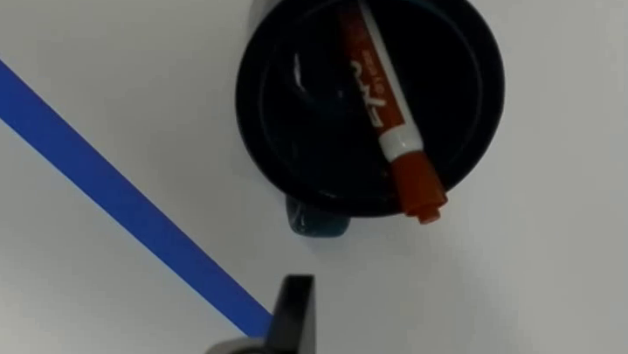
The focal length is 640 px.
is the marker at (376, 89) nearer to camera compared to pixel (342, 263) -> yes
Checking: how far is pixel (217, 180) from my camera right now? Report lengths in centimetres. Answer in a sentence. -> The estimated depth of pixel (217, 180) from the camera is 36.0 cm.
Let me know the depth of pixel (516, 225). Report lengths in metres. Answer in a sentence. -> The estimated depth of pixel (516, 225) from the camera is 0.391 m.
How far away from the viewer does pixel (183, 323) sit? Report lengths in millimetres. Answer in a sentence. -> Pixel (183, 323) is at a depth of 411 mm.
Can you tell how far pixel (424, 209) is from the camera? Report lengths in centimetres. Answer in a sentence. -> From the viewpoint of this photo, pixel (424, 209) is 25.1 cm away.
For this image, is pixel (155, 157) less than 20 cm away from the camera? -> no
